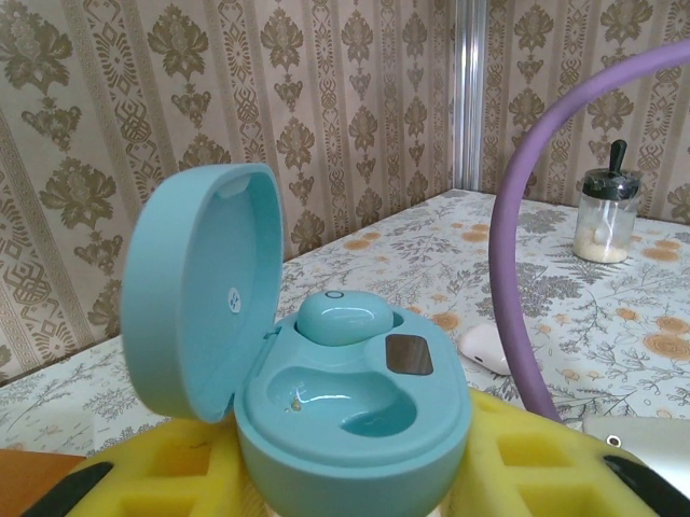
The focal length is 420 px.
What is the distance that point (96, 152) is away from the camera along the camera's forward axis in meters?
0.428

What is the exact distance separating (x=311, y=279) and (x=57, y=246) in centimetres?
28.4

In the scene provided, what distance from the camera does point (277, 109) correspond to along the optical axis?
0.567m

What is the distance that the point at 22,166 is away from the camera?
1.275 feet

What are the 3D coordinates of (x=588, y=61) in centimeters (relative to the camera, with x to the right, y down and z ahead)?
(39.7, -32.7, 68.9)

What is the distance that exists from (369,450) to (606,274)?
0.555 meters

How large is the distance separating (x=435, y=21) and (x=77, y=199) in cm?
65.3

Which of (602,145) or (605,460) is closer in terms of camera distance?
(605,460)

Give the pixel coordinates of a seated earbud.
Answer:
(343, 317)

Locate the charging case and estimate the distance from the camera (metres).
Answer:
(356, 420), 0.070 metres

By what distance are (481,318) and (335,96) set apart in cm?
39.4

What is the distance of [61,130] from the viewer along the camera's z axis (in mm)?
403

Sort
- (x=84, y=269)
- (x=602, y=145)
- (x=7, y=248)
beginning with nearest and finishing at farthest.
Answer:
1. (x=7, y=248)
2. (x=84, y=269)
3. (x=602, y=145)

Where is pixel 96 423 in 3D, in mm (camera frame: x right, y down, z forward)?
(-211, 138, 348)

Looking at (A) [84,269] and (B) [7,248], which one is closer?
(B) [7,248]

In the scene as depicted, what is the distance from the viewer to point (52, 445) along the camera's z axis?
0.331 meters

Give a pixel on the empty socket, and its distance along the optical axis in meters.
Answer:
(335, 395), 0.074 meters

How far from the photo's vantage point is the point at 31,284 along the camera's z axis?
0.416 metres

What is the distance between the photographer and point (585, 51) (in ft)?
2.251

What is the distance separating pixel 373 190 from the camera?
2.432ft
